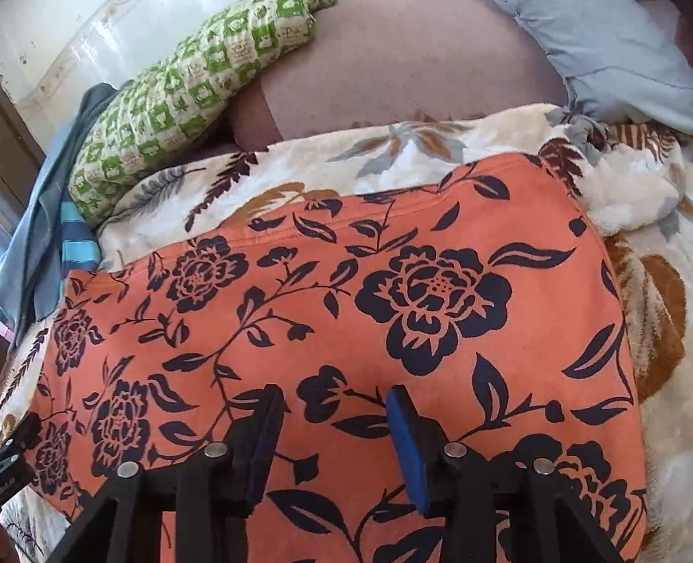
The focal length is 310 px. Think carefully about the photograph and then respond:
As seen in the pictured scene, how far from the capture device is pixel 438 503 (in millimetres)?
59

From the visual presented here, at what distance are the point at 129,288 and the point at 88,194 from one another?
1.009 ft

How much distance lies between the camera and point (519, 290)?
0.132m

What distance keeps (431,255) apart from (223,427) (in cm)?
14.7

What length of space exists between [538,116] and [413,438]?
0.373 m

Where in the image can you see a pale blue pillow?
[590,35]

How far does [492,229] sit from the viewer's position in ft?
0.521

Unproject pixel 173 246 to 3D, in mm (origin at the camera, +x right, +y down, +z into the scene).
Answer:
(-160, -36, 253)

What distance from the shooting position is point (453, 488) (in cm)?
6.1

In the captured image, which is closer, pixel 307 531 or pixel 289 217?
pixel 307 531

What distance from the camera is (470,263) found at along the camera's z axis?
0.155 m

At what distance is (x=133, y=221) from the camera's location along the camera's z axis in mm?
397

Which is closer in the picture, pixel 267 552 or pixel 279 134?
pixel 267 552

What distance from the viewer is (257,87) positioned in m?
0.393

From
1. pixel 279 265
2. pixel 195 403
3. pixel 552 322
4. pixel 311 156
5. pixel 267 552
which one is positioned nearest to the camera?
pixel 267 552

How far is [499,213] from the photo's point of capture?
16.1 cm

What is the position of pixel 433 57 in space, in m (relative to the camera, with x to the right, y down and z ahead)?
(0.126, -0.325, 0.339)

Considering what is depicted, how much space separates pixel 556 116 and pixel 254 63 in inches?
15.50
